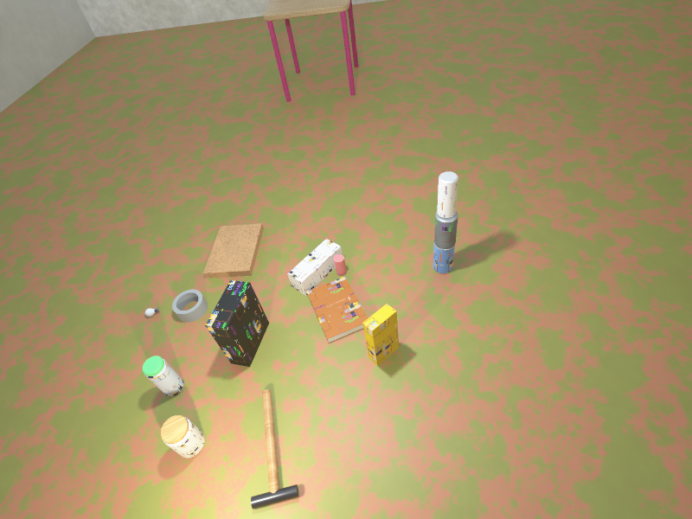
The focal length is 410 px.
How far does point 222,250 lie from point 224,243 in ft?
0.12

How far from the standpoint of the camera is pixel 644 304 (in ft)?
3.97

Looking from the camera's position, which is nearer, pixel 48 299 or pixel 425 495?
pixel 425 495

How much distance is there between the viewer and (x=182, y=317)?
136.5 centimetres

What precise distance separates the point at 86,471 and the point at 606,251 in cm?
168.6

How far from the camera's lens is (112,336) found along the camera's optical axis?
139.0 cm

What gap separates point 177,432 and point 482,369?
81.2 cm

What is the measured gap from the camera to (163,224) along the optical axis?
5.799 ft

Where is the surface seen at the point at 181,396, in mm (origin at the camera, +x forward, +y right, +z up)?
(1203, -483, -402)

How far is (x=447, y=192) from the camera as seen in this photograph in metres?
1.14

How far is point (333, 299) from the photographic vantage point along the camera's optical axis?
1.34 m

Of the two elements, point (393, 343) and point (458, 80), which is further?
point (458, 80)

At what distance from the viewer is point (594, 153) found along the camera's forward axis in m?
1.71

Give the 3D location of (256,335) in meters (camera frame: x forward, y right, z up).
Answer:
(1.260, -0.275, -0.232)

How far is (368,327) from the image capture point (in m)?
1.06

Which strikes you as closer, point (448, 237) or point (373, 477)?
point (373, 477)

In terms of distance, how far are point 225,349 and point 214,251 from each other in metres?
0.50
